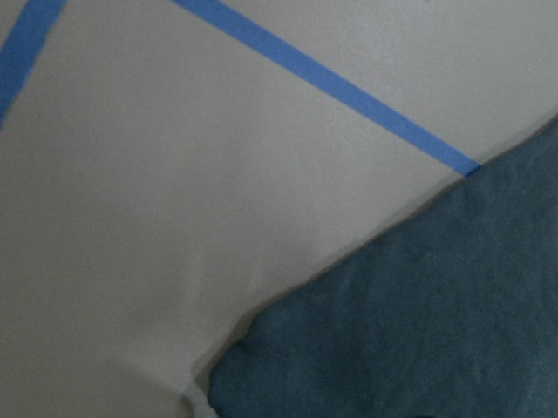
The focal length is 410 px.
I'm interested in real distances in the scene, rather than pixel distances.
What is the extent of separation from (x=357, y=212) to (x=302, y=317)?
0.051m

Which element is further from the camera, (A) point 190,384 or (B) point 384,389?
(B) point 384,389

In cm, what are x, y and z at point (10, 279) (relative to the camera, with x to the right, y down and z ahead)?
(-8.3, 2.1, 12.4)

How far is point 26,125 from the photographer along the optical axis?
127 mm

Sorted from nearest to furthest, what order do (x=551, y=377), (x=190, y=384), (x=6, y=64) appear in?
(x=6, y=64) < (x=190, y=384) < (x=551, y=377)

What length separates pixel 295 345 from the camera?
0.157 m

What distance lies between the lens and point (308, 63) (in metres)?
0.167

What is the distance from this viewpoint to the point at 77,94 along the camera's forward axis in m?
0.133

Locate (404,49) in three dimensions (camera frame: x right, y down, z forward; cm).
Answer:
(5.8, -7.5, 18.7)

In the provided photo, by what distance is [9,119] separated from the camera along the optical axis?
0.125m

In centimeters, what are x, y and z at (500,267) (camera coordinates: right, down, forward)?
(10.8, 2.8, 19.7)

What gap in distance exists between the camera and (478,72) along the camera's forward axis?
20.6 cm

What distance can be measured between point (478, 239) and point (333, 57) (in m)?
0.109

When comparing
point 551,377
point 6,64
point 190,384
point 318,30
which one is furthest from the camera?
point 551,377

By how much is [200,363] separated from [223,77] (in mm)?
106

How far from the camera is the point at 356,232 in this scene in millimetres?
175

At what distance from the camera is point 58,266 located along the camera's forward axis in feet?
0.426

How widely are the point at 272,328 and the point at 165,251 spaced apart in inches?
1.95

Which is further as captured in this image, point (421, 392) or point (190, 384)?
point (421, 392)

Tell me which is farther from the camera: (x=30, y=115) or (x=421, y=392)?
(x=421, y=392)

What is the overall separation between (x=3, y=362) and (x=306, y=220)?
113 millimetres

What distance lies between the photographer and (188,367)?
0.146m

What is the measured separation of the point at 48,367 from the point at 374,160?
14.5 centimetres
